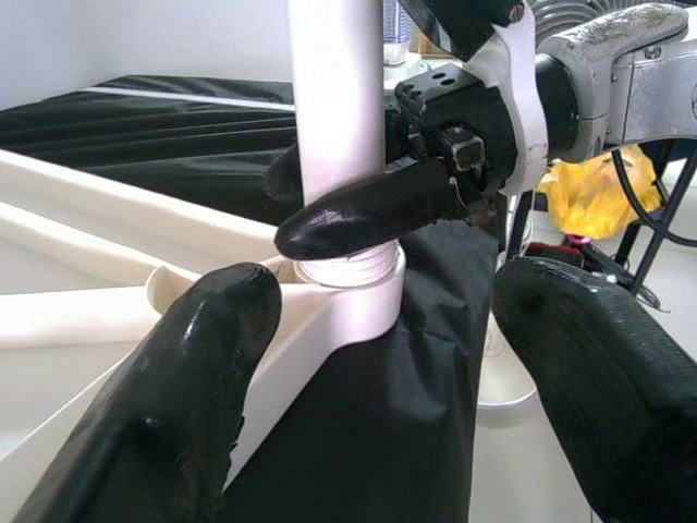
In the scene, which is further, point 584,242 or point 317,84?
point 584,242

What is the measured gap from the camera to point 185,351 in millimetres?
64

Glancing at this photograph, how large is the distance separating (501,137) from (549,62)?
0.042 m

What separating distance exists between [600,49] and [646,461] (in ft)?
0.562

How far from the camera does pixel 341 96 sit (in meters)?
0.161

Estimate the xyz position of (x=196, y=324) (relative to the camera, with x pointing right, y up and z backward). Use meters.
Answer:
(-0.024, -0.010, -0.068)

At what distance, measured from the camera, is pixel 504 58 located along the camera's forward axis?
0.519 ft

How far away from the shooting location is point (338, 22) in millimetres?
153

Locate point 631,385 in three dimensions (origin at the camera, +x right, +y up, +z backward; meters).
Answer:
(0.038, -0.017, -0.061)

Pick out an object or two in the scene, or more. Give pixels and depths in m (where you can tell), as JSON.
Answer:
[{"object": "leg", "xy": [339, 121], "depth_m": 0.165}, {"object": "yellow bag", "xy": [594, 191]}]

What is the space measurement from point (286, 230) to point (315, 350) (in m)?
0.087

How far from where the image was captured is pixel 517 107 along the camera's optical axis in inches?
6.53

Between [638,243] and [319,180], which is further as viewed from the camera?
[638,243]

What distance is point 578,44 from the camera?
17.8cm

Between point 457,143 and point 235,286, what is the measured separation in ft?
0.382

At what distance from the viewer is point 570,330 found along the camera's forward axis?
75 mm

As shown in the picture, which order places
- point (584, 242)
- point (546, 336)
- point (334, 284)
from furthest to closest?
point (584, 242) → point (334, 284) → point (546, 336)

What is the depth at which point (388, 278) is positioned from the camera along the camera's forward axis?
0.238 m
